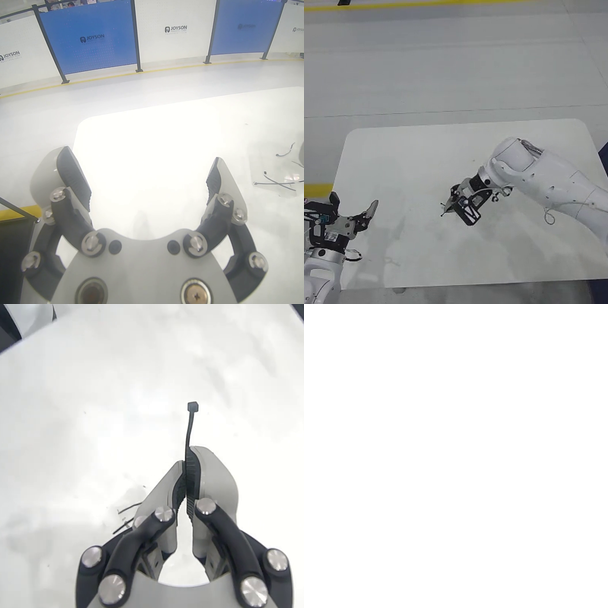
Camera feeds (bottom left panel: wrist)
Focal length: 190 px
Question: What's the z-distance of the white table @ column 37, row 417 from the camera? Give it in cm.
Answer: ~20.4 centimeters

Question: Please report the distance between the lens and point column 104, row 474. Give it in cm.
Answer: ~21.2 centimeters

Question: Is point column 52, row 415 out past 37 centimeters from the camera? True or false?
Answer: false

